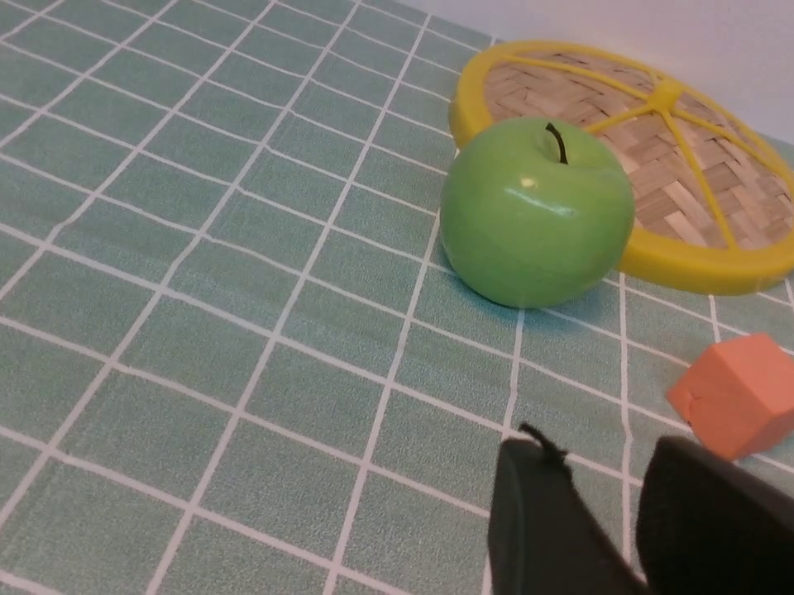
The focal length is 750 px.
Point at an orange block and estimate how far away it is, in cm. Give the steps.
Location: (743, 393)
Endpoints: (700, 356), (783, 439)
Size in pixels = sqrt((783 - 700)^2 + (439 - 356)^2) = 117 px
True size: about 4.6 cm
Distance = focal length * true size / size in pixels = 750 * 4.6 / 117 = 29.5 cm
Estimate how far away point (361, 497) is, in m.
0.246
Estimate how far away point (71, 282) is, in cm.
27.7
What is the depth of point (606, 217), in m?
0.294
